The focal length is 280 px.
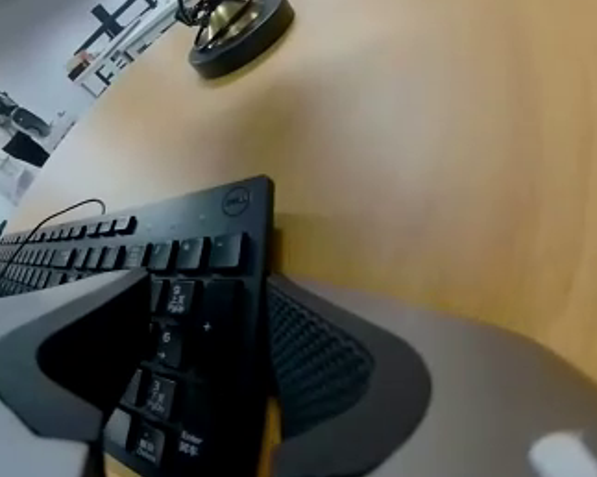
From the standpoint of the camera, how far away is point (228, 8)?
198 millimetres

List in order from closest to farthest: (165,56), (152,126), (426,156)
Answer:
(426,156) → (152,126) → (165,56)

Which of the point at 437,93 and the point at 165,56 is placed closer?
the point at 437,93

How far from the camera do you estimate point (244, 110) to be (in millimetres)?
183

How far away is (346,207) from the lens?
119 mm

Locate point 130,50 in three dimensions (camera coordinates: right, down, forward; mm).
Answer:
(-774, -858, 939)

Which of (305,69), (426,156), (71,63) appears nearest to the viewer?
(426,156)

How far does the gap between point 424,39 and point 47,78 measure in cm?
513.2

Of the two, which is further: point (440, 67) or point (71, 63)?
point (71, 63)

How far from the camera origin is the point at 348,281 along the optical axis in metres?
0.107

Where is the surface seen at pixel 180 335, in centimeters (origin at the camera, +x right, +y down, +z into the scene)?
(-4.4, 4.1, 11.0)

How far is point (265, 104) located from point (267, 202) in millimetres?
94

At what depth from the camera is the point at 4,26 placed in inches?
69.08

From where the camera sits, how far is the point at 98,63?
1.515 metres

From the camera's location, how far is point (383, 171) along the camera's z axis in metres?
0.118

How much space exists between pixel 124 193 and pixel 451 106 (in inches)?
9.37

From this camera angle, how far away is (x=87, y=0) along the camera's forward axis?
9.519 ft

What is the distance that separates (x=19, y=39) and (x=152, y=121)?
16.669 feet

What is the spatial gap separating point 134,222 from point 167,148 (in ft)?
0.357

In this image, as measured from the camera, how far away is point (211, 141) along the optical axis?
0.183 meters

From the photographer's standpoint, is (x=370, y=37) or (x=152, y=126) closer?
(x=370, y=37)

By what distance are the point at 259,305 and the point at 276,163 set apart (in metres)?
0.074

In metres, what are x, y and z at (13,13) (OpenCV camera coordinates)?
(-4.285, -3.143, 1.802)
